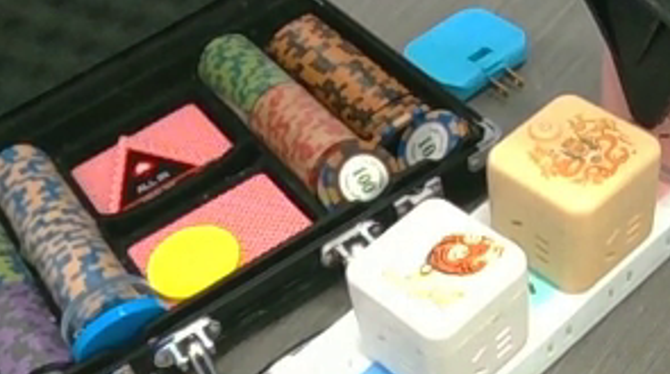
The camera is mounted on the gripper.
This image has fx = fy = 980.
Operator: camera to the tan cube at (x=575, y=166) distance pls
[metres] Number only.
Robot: 0.410
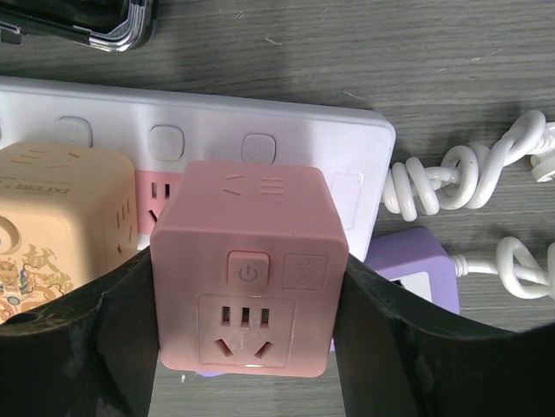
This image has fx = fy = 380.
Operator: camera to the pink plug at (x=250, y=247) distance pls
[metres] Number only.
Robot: 0.109
